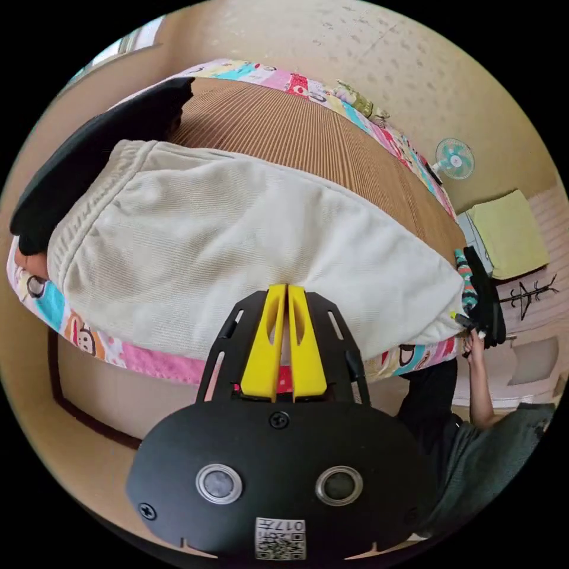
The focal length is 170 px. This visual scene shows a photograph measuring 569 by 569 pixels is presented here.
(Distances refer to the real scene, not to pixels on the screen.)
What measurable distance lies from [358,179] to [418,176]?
2.837 feet

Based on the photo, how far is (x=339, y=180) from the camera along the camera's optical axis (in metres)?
0.365

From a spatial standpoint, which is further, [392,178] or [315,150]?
[392,178]

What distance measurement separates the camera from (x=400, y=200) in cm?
48.6

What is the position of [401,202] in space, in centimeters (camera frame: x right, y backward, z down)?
(42.6, -48.7, -32.6)

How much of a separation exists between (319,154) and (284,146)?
0.102 metres

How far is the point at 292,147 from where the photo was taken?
1.090ft

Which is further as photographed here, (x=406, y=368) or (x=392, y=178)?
(x=392, y=178)

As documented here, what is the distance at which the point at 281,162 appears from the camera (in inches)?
12.12

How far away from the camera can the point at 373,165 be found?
47.3cm

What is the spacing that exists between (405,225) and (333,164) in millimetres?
307

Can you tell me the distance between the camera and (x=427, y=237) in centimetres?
51.8

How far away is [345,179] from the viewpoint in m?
0.373

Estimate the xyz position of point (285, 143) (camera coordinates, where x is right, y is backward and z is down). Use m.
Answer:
(-0.005, -0.328, -0.373)

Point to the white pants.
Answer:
[237,237]

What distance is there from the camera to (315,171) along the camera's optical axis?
1.105ft

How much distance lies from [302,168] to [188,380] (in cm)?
46.2
